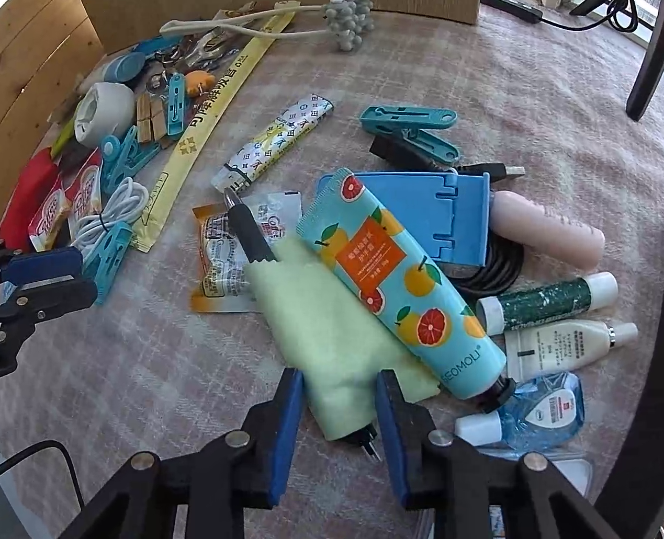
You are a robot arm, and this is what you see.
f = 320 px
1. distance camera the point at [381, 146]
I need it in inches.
Approximately 5.7 inches.
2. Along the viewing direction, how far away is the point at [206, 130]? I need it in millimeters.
Approximately 190 millimeters.
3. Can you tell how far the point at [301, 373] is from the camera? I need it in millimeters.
Approximately 113 millimeters.
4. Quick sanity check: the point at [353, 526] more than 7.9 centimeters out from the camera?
Yes.
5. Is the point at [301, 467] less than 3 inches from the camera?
No.
